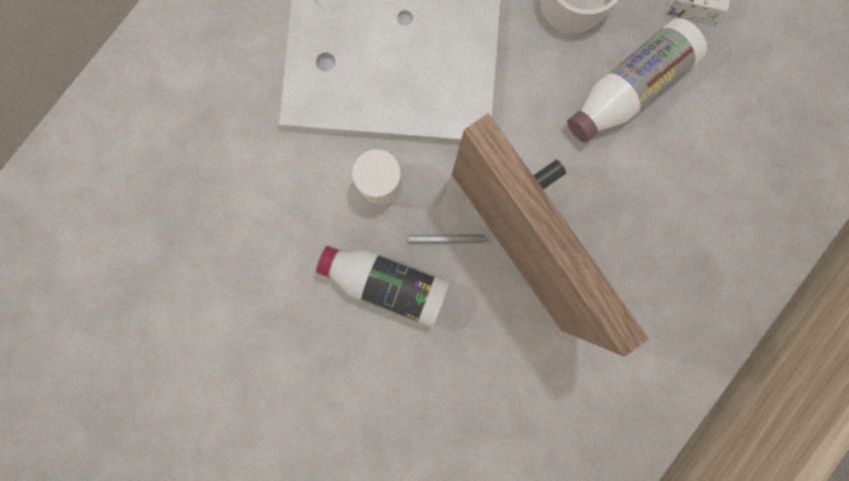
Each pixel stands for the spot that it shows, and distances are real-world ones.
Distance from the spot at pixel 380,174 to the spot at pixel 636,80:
0.26 m
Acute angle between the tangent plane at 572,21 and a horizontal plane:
87°
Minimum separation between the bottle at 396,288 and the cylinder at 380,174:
0.05 m
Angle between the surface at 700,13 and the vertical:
0°
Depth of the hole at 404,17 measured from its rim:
0.01 m
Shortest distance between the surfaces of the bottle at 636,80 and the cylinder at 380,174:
0.18 m
